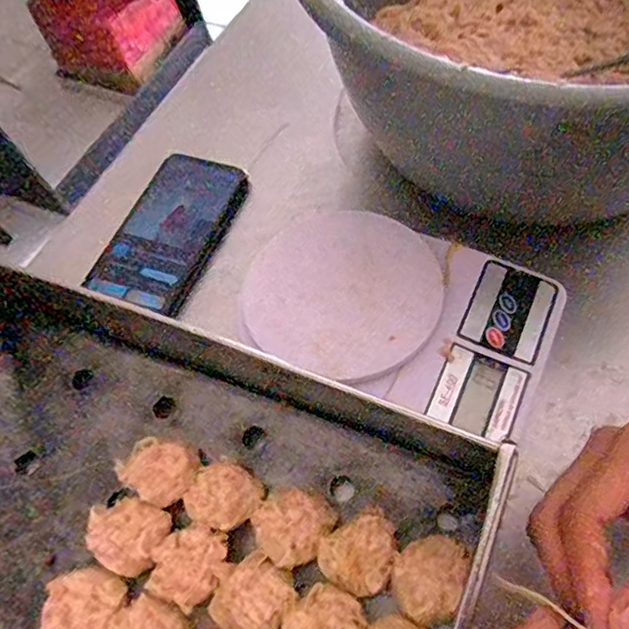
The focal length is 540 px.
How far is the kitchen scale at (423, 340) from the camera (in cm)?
37.3
